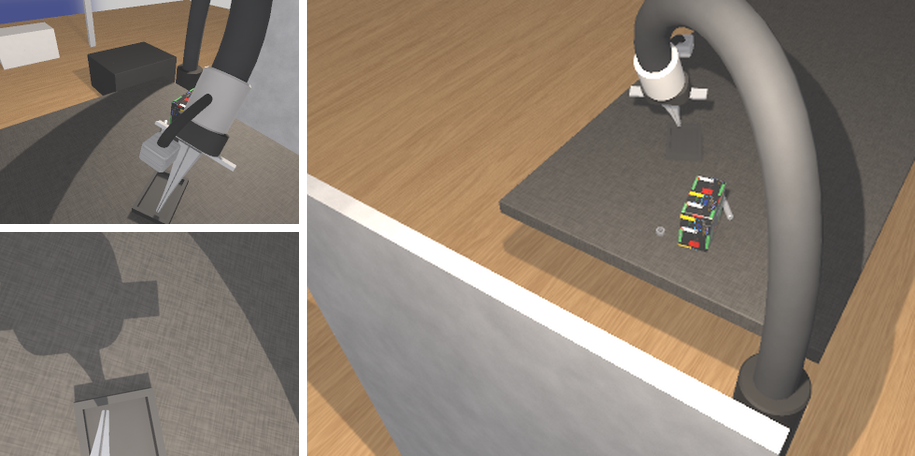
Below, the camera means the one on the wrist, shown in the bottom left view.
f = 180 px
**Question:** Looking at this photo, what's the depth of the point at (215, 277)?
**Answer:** 203 millimetres.

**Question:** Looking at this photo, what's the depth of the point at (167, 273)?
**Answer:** 187 millimetres.

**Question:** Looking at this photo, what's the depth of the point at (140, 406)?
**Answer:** 145 millimetres.

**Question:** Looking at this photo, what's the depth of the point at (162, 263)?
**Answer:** 189 millimetres.

